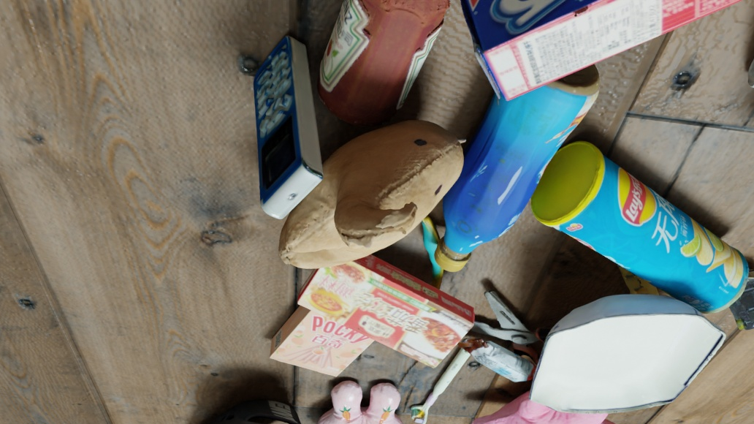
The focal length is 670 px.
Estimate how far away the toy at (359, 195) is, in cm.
45.3
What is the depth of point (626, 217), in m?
0.536
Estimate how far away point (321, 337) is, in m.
0.705
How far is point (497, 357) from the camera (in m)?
0.737
